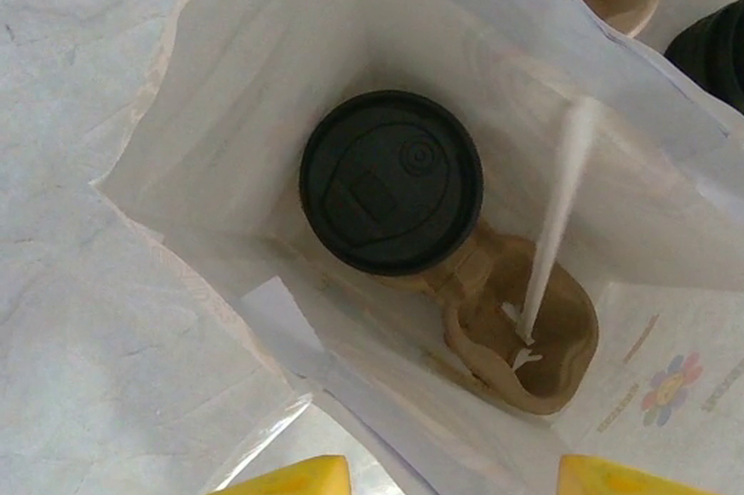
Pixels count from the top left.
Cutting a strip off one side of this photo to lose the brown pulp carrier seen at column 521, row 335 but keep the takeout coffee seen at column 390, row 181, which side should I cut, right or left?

right

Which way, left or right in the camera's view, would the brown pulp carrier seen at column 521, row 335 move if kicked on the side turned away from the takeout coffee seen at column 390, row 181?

left

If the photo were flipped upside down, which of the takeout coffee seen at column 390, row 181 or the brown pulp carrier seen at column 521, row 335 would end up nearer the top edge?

the brown pulp carrier

